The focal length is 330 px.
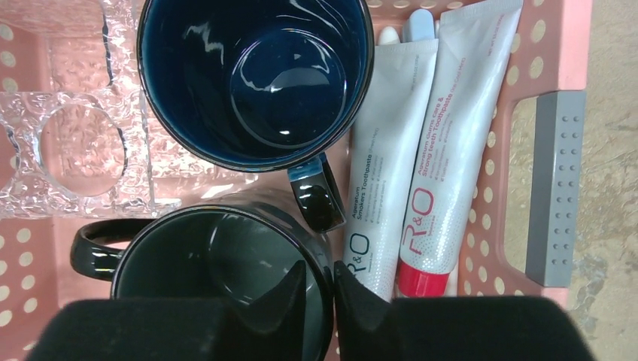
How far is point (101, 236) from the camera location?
0.14m

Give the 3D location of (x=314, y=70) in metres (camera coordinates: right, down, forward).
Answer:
(-0.006, -0.069, 0.197)

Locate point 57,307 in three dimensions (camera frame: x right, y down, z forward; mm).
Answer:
(-181, 83, 219)

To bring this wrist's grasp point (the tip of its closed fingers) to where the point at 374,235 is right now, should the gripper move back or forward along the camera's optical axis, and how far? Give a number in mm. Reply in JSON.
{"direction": "forward", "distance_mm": 37}

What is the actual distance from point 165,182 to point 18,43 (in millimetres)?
113

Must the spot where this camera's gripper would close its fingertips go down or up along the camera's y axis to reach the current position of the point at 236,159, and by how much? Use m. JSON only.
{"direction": "up", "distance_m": 0.046}

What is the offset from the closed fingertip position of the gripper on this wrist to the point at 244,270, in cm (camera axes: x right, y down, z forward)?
(-4.2, 1.2, 3.6)

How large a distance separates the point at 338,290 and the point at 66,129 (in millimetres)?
213

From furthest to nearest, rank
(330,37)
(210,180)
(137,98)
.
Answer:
(210,180) → (330,37) → (137,98)

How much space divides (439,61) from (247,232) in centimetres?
14.2

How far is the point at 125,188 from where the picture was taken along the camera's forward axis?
13.4 centimetres

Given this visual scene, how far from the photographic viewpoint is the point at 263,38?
19.1cm

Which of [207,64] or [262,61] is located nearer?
[207,64]

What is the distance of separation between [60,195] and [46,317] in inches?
5.15

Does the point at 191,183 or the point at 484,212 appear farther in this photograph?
the point at 191,183

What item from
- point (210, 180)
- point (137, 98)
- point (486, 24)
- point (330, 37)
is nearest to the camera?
point (137, 98)

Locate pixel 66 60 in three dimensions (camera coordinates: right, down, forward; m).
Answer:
(-0.163, -0.078, 0.204)

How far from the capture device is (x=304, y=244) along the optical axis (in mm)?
124

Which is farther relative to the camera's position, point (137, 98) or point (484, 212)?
point (484, 212)

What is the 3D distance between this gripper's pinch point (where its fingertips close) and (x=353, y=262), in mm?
47

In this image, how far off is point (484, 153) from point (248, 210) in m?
0.13

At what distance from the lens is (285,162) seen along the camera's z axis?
0.12m

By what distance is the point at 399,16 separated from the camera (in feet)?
0.63

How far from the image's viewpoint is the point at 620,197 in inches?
8.29

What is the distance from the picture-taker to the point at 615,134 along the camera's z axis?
20.6 cm

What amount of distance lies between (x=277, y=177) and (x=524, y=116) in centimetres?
13.9

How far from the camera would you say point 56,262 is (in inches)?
8.56
